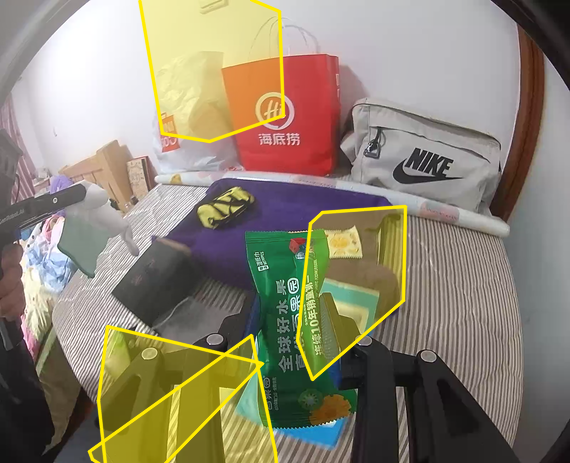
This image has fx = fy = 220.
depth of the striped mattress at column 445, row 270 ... 11in.
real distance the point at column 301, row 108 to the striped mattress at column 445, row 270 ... 15in.
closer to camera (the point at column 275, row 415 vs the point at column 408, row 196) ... The point at column 275, row 415.
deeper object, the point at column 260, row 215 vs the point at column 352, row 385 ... The point at column 260, row 215.
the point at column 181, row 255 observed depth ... 11in.
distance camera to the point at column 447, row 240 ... 13in.
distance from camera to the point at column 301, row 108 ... 15in.
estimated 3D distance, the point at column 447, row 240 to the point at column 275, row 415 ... 15in.
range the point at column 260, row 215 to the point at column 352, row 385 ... 14in.
